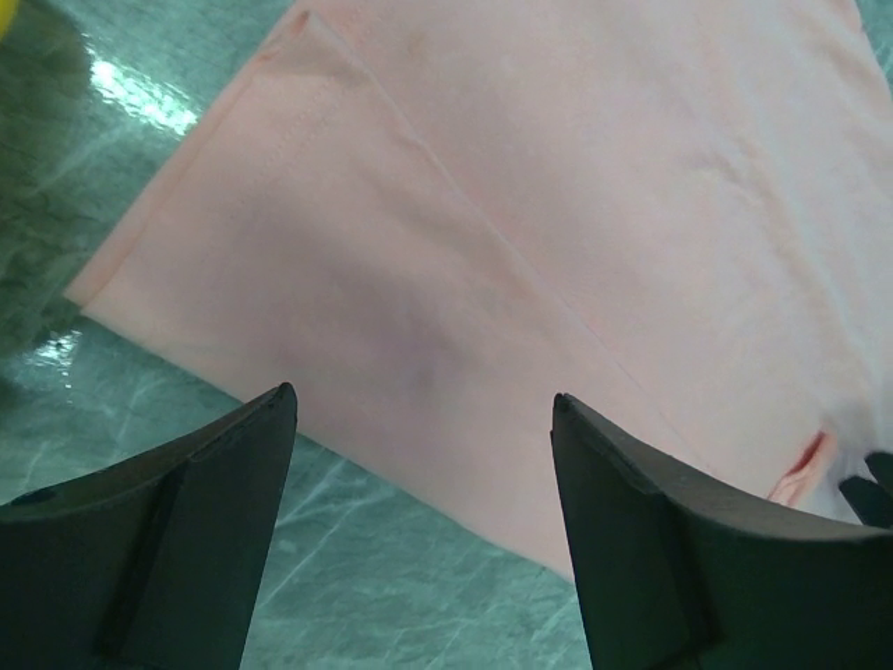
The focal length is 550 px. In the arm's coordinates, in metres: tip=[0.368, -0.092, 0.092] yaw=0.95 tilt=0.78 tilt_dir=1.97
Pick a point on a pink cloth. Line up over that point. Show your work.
Pink cloth: at (444, 215)
Spot straight below the gripper: (339, 340)
Offset right in the image ≈ 0.045 m
Offset up in the image ≈ 0.049 m
Image right, in the arm's axes = (cos(yaw), sin(yaw)) = (cos(0.95), sin(0.95)) = (0.582, 0.813)
Image up, in the arm's axes = (-sin(yaw), cos(yaw)) = (-0.813, 0.582)
Move = offset right × image right + offset up × image up = 0.045 × (0.582, 0.813) + 0.049 × (-0.813, 0.582) = (-0.014, 0.065) m
New position = tip + move = (0.368, -0.092) + (-0.014, 0.065) = (0.354, -0.027) m
Length of the move = √((-0.014)² + 0.065²) = 0.066 m
Lined up before moving (within 0.02 m)? 0.066 ≥ 0.02, so no
